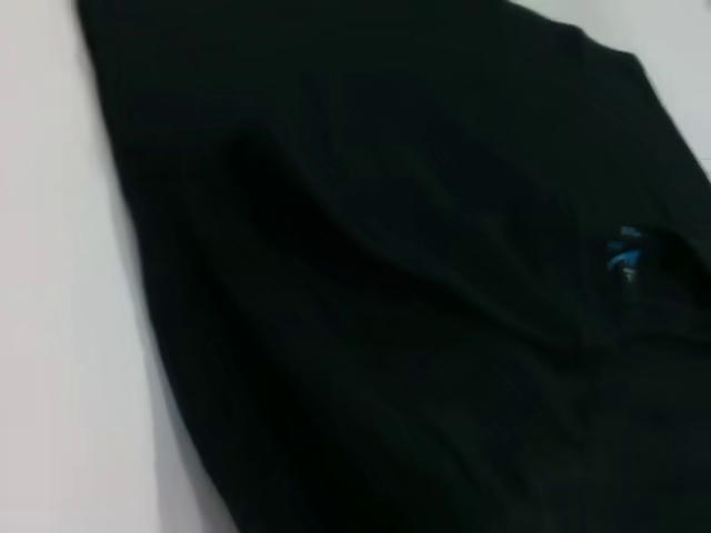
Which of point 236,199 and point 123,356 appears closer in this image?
point 123,356

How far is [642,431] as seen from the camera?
31.7cm

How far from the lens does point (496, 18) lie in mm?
482

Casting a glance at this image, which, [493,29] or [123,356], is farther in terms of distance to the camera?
[493,29]

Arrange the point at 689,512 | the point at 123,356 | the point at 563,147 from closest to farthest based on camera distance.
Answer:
the point at 123,356 < the point at 689,512 < the point at 563,147

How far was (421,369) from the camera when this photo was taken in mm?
259

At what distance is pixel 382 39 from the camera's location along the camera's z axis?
37.5cm

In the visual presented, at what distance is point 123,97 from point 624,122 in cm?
41.0

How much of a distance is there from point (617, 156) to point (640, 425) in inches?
9.13

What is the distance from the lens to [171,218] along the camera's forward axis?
0.227 metres

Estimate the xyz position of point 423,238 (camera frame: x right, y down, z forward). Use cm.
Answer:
(3.4, -1.5, 30.1)

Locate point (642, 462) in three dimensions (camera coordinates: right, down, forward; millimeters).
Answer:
(131, 85, 303)

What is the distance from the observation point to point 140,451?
18.1 centimetres

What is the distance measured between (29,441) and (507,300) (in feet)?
0.681

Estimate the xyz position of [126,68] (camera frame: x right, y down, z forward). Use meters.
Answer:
(-0.081, -0.074, 0.250)

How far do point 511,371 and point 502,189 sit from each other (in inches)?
4.67

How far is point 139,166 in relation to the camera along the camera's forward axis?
231mm

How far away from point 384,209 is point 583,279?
0.131 m

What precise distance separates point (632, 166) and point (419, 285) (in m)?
0.285

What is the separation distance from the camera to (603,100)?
1.728 feet

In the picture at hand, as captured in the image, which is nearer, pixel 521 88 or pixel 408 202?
pixel 408 202

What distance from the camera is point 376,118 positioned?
1.094 feet

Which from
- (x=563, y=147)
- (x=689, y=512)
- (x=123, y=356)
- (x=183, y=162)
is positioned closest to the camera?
(x=123, y=356)
